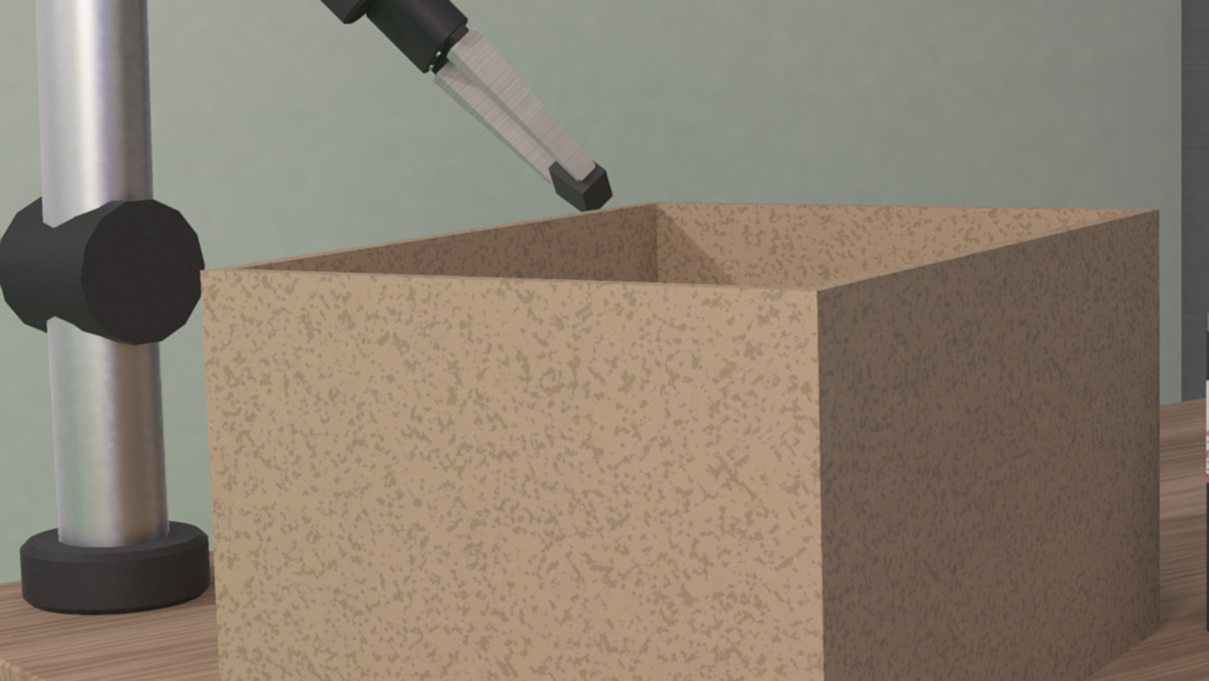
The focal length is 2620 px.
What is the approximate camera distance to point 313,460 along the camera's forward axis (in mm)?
1132

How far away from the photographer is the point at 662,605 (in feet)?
3.449

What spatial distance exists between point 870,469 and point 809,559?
54 millimetres

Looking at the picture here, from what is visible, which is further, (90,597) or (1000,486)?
(90,597)

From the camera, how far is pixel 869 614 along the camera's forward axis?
1.052 meters

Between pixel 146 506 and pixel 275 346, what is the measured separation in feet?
1.274

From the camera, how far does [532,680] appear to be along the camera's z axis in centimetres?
108.8

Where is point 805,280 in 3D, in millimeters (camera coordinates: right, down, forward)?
(110, -33, 1436)

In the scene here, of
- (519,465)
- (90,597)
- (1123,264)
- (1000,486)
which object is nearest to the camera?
(519,465)

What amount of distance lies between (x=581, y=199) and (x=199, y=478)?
2.431m

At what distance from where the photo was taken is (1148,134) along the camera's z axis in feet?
16.612

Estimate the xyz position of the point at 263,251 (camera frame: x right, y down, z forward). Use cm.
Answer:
(-53.2, -13.9, 409.0)

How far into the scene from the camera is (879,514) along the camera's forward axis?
1057 millimetres

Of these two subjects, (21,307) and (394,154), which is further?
(394,154)

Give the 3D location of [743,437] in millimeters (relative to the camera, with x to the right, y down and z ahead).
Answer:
(54, 38, 1023)

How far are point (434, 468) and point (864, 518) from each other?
0.184 meters

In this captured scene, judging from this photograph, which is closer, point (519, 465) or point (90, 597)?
point (519, 465)

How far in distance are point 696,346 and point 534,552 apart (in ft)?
0.387

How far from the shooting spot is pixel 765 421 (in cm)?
101.7

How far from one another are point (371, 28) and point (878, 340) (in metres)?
3.180

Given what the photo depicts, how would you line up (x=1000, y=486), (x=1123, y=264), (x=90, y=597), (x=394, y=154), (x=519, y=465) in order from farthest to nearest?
(x=394, y=154), (x=90, y=597), (x=1123, y=264), (x=1000, y=486), (x=519, y=465)

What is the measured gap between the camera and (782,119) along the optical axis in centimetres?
459.7

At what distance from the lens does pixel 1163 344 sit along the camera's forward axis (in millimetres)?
5135
